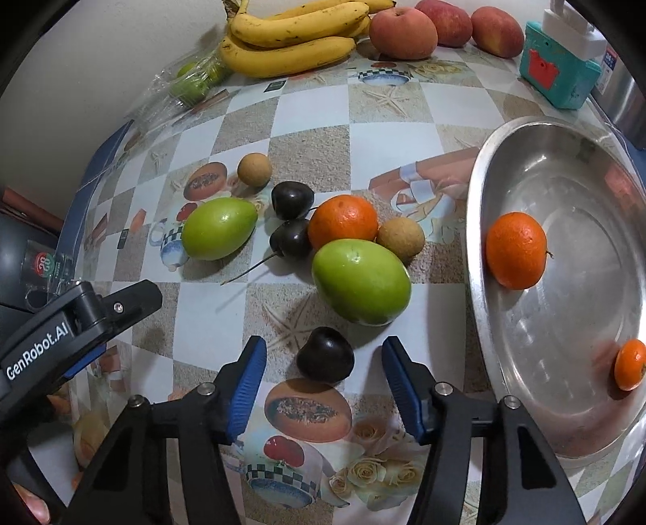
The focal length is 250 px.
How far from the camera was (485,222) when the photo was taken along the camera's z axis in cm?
10.3

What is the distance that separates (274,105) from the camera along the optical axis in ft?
0.630

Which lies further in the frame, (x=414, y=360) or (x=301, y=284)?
(x=301, y=284)

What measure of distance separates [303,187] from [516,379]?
0.168 m

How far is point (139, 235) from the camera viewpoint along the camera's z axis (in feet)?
0.684

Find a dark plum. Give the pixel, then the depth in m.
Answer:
(325,360), 0.113 m

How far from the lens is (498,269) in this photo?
9.9cm

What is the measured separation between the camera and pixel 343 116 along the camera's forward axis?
16.7 cm

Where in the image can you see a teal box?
[559, 69]

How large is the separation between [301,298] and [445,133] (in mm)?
156

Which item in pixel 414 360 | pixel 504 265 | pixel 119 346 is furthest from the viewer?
pixel 119 346

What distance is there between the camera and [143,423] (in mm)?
52

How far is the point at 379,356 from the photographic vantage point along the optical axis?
0.126 m

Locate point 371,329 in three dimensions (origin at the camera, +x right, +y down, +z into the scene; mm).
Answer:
(27, 28, 131)

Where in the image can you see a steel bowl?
(481,194)

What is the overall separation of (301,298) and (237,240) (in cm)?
5.5

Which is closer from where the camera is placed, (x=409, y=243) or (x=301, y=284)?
(x=409, y=243)

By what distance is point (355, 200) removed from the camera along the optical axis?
118 mm

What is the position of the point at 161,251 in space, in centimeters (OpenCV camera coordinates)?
(-14.5, -2.4, 19.1)

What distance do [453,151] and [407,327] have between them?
125mm

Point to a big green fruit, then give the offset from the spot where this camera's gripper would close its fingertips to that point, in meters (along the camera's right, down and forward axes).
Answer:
(361, 282), offset (0.014, -0.035, -0.038)
